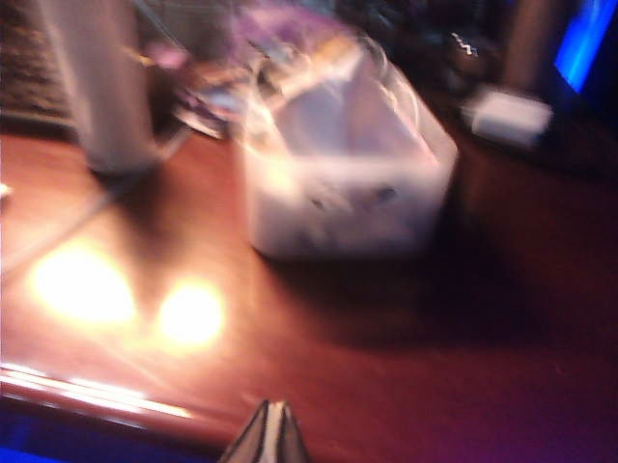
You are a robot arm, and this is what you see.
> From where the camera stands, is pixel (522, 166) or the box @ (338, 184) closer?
the box @ (338, 184)
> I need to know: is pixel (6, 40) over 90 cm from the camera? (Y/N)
N
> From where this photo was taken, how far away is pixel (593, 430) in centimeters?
23.8 cm
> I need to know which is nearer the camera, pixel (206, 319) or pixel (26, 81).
pixel (206, 319)
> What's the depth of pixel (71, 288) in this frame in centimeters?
29.8 cm
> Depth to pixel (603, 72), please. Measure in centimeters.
81.0 cm
